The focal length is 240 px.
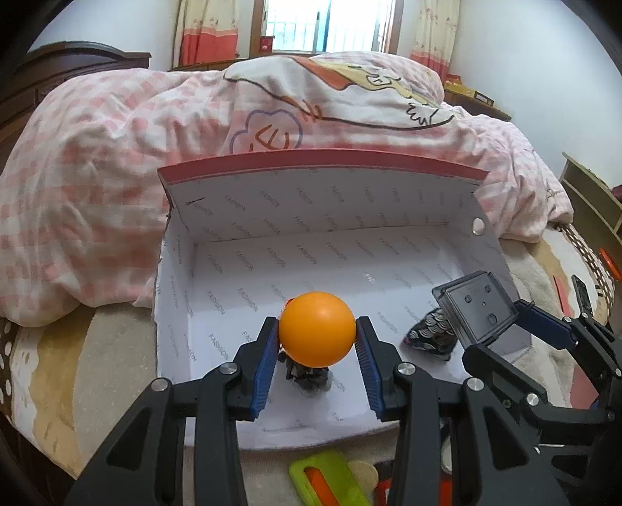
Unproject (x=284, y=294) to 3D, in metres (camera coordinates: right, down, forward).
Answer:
(-0.025, 0.027, 0.188)

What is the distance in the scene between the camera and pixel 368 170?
0.164 m

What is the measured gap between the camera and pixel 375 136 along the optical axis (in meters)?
0.205

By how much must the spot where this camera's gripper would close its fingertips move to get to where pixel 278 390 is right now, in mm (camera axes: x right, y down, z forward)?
(-26, 57, 20)

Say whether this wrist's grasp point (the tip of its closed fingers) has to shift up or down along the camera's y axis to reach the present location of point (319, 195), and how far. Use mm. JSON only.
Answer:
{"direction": "up", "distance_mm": 86}

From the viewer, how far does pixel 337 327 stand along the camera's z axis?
0.347 feet

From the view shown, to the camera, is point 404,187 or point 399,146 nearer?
point 404,187

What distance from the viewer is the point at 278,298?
0.608 ft

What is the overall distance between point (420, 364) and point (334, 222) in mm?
147

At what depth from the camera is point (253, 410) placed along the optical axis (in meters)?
0.066

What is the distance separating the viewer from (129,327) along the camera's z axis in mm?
171

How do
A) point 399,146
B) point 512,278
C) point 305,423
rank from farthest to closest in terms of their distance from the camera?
point 399,146 > point 512,278 > point 305,423

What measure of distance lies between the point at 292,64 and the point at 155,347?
281 millimetres

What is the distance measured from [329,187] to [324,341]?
0.386 feet

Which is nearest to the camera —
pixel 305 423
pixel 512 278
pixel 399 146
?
pixel 305 423

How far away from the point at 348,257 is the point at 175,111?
21.5cm

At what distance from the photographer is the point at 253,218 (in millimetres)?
191

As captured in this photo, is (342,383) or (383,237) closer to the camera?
(342,383)

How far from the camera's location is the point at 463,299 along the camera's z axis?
0.412 feet

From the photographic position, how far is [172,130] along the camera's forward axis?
15.8 centimetres

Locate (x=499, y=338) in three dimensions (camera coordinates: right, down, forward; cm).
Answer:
(18.1, 7.6, 17.4)

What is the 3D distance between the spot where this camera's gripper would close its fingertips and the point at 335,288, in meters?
0.069

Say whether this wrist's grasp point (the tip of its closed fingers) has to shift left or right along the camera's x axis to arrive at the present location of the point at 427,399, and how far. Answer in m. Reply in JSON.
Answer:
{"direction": "right", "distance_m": 0.036}

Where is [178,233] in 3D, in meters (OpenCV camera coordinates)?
(-0.107, -0.021, 0.162)

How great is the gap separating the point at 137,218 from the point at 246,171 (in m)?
0.106

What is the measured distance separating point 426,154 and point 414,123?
0.126 feet

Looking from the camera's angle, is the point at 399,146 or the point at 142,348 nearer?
the point at 142,348
